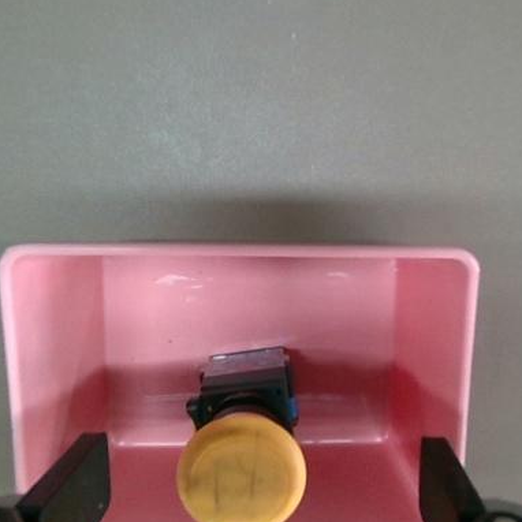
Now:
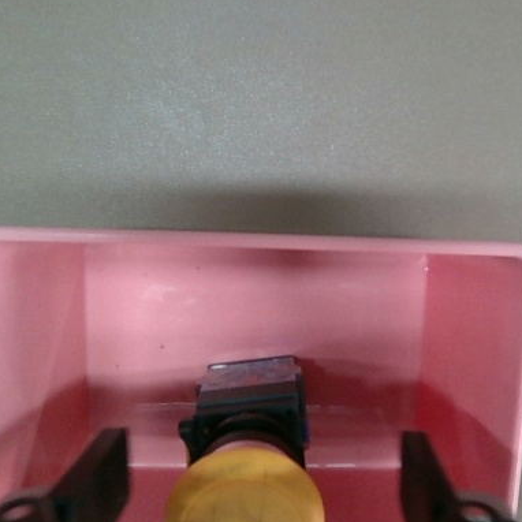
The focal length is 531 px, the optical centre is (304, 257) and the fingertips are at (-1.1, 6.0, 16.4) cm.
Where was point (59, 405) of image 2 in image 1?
[84, 391]
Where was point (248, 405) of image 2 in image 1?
[243, 386]
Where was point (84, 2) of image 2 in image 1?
[98, 49]
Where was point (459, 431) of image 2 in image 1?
[423, 407]
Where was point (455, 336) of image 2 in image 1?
[418, 328]
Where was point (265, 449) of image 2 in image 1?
[257, 417]
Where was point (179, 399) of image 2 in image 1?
[186, 388]
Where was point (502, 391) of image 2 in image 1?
[452, 371]
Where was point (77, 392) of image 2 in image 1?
[98, 380]
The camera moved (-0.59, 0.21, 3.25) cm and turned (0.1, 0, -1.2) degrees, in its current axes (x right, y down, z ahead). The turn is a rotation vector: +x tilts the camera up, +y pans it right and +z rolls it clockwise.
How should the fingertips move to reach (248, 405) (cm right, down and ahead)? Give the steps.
In image 1: (243, 386)
Lens distortion: small
Corrected for the turn = (243, 386) rotated by (-0.1, 0, 1.2) degrees = (240, 386)
Disparity in y = 386 - 405 = -19 px
Pixels from centre = 386 - 257 = 129 px
Depth = (focal length × move down - pixels from centre × move ahead) / disparity = (531 × 0.21 - 129 × 3.25) / (-19) = (111.51 - 419.25) / (-19) = -307.74 / (-19) = 16.2 cm
Right of the camera = (x - centre x) × depth / focal length = (248 - 304) × 16.2 / 531 = -1.7 cm
Down from the camera = (y - centre y) × depth / focal length = (405 - 257) × 16.2 / 531 = 4.5 cm
Offset = (right, down, depth) - fingertips = (-1.7, 4.5, 16.2) - (-1.1, 6.0, 16.4) = (-0.6, -1.5, -0.2) cm
Between the fingers? maybe
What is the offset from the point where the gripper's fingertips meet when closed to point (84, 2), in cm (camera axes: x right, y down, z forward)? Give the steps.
In image 1: (98, 49)
Lens distortion: small
Corrected for the turn = (98, 49) rotated by (-0.1, 0, 1.2) degrees = (103, 46)
Disparity in y = 46 - 2 = 44 px
Pixels from centre = 46 - 257 = -211 px
Depth = (focal length × move down - pixels from centre × move ahead) / disparity = (531 × 0.21 - (-211) × 3.25) / 44 = (111.51 - (-685.75)) / 44 = 797.26 / 44 = 18.1 cm
Right of the camera = (x - centre x) × depth / focal length = (84 - 304) × 18.1 / 531 = -7.5 cm
Down from the camera = (y - centre y) × depth / focal length = (2 - 257) × 18.1 / 531 = -8.7 cm
Offset = (right, down, depth) - fingertips = (-7.5, -8.7, 18.1) - (-1.1, 6.0, 16.4) = (-6.4, -14.7, 1.7) cm
Between the fingers? no
